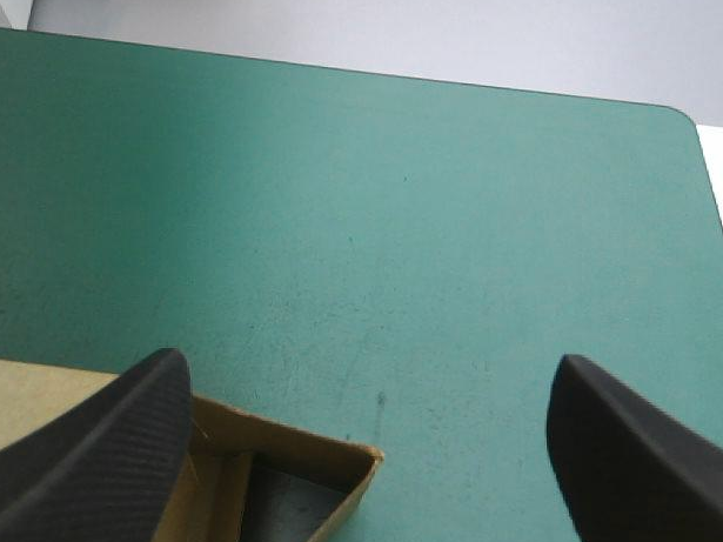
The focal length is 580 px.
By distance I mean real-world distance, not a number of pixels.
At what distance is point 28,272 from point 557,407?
480mm

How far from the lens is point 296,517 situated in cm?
41.5

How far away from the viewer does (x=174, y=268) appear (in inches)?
19.49

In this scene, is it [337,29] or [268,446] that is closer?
[268,446]

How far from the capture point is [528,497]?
43.4 centimetres

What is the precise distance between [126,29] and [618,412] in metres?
0.71

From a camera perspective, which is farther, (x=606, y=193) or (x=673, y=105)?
(x=673, y=105)

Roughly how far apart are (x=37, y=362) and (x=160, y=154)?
0.21 meters

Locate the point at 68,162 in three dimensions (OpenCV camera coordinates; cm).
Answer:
(-27.0, -10.0, 53.6)

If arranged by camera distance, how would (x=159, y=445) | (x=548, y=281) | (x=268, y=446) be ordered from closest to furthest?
(x=159, y=445), (x=268, y=446), (x=548, y=281)

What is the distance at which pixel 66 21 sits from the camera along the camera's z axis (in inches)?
25.86

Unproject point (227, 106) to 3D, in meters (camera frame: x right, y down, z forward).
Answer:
(-0.135, -0.166, 0.580)

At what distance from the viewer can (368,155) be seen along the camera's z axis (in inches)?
22.32

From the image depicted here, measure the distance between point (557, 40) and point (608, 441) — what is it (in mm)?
706

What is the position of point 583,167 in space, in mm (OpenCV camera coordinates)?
(223, -104, 581)

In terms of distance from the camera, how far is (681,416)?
47.0 cm

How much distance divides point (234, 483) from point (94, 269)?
0.705 ft

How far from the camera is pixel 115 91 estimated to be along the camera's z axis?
579 millimetres

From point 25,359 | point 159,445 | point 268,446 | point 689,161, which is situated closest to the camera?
point 159,445

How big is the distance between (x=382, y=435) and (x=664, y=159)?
407 mm

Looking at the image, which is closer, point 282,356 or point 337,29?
point 282,356

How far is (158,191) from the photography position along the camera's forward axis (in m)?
0.53

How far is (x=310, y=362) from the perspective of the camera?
467 millimetres
